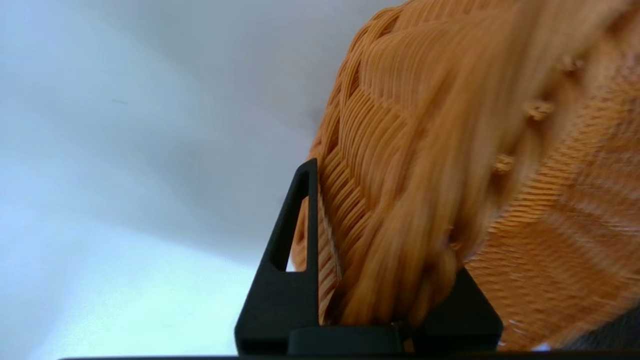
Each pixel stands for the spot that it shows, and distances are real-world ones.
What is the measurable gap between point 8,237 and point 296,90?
0.171 m

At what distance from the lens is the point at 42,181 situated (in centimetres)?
15.9

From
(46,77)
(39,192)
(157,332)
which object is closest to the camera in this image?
(46,77)

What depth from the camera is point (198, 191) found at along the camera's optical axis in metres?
0.188

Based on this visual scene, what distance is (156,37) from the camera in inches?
5.45

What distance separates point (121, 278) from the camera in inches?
8.18

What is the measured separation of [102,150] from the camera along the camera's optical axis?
159mm

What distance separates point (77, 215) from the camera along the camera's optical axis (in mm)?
174

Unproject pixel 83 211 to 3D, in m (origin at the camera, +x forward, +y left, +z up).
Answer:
(0.174, 0.131, -0.015)

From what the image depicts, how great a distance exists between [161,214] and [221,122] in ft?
0.226

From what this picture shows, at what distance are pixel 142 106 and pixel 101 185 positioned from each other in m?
0.052

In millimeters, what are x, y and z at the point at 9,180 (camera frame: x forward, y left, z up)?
(154, 152, 2)

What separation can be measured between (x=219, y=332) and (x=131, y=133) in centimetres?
18.7

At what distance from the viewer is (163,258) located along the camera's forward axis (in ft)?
0.684

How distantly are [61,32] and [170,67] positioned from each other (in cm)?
4.0

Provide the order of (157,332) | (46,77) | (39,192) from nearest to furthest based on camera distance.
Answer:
(46,77) → (39,192) → (157,332)

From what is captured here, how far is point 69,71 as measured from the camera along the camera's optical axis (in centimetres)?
13.6

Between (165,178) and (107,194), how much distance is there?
3.1cm

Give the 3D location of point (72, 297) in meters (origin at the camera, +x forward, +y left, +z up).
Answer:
(0.205, 0.162, -0.073)

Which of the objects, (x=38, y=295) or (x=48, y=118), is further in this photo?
(x=38, y=295)

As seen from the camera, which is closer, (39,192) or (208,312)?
(39,192)

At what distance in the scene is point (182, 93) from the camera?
0.155 metres

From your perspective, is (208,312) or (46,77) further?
(208,312)
